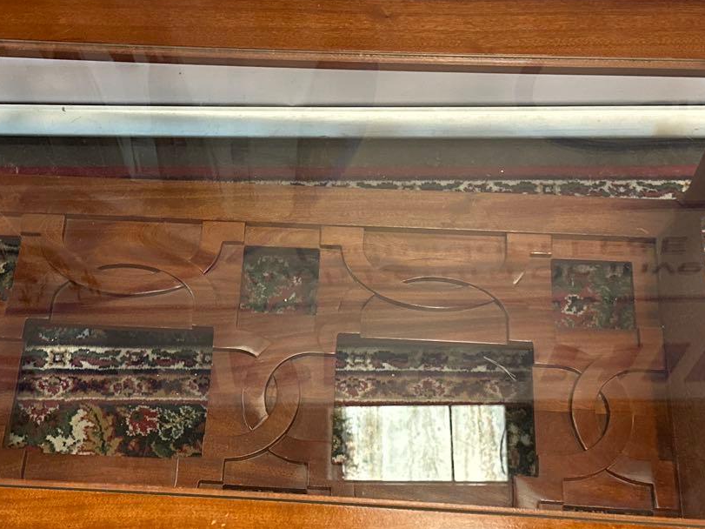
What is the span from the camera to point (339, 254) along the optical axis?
1.21 m

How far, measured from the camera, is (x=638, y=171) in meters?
1.26

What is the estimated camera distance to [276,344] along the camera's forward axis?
114 centimetres

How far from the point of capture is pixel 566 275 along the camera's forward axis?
1.22 m

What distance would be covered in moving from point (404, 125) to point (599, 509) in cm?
46

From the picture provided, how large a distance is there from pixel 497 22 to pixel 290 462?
0.53 metres

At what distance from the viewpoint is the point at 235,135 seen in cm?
123

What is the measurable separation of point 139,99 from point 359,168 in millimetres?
283

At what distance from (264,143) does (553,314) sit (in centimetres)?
39

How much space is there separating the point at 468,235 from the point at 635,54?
27 centimetres

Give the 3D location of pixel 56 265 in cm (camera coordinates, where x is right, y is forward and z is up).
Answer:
(-35, 120, 0)

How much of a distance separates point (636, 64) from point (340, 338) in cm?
44

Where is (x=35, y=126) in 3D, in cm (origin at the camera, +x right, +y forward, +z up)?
(-37, 118, 16)

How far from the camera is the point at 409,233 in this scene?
4.02 feet

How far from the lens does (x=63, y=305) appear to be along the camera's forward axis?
1.16 m

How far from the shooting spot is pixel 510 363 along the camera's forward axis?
1.14m

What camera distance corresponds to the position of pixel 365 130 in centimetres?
125

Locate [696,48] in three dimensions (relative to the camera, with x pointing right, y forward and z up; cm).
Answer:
(37, 115, 23)
